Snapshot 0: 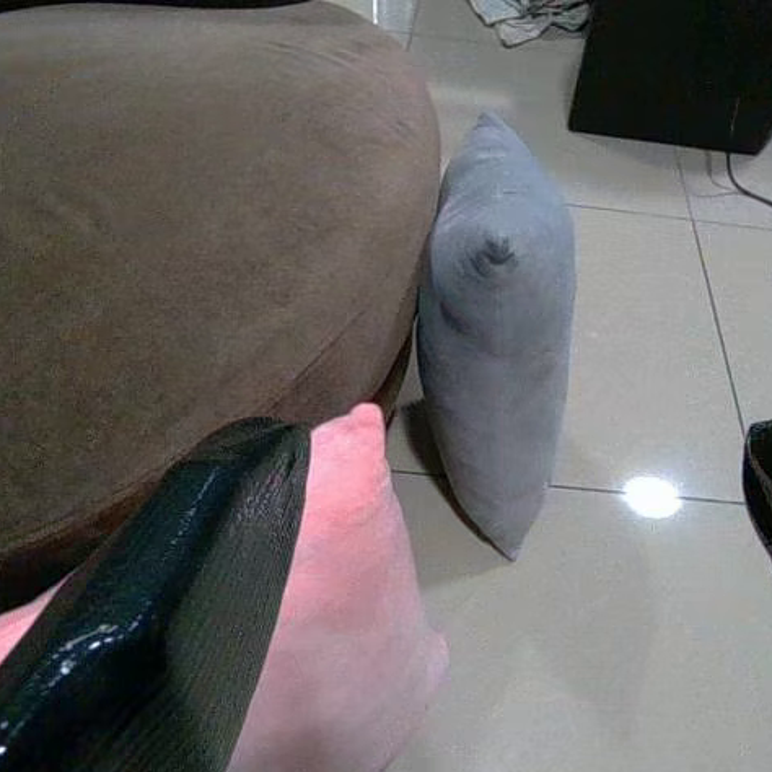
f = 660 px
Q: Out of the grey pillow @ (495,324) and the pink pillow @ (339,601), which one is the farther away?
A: grey pillow
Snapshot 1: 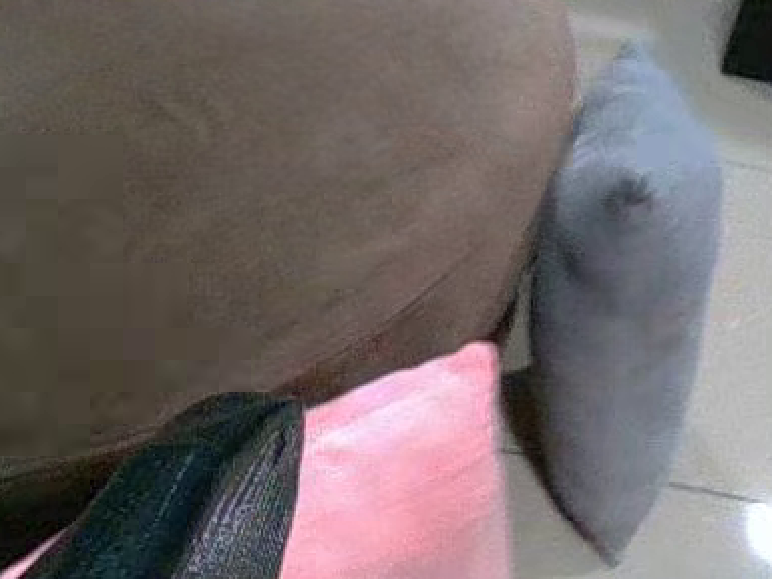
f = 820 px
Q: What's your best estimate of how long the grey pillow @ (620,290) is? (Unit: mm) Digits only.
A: 421
